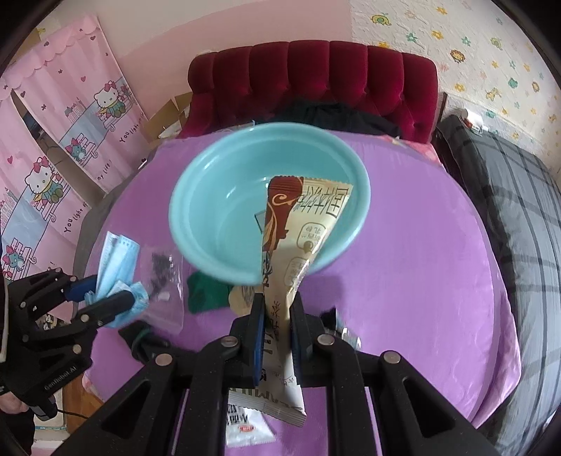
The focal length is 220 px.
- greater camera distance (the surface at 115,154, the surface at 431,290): surface at 115,154
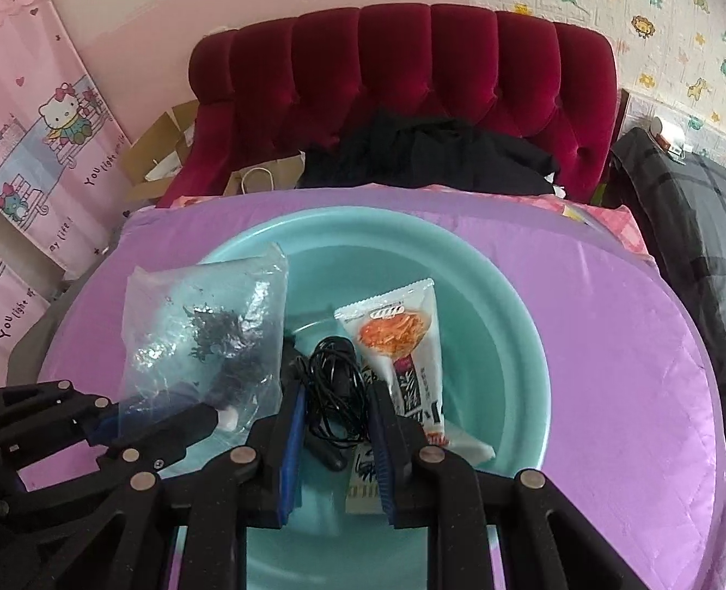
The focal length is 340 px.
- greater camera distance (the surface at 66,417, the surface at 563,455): surface at 563,455
